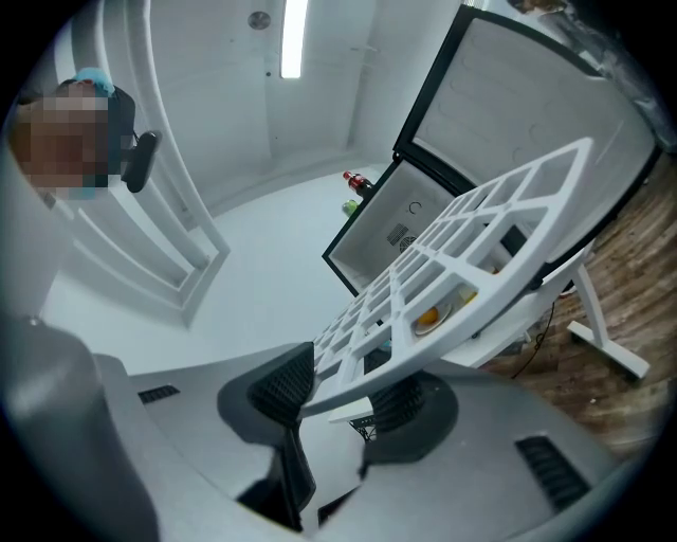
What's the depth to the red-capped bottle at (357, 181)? 50.4 cm.
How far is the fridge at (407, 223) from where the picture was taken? 49.1 cm.
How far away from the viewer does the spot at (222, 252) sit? 114.1 cm.
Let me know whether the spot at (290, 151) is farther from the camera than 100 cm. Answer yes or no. Yes.
